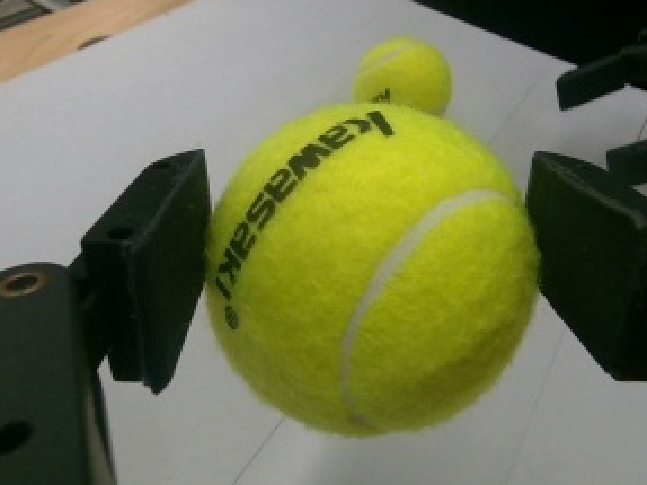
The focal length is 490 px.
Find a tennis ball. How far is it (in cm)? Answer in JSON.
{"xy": [373, 256], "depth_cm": 6.5}
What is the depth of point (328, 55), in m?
0.417
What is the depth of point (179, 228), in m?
0.084
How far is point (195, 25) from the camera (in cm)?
42.5
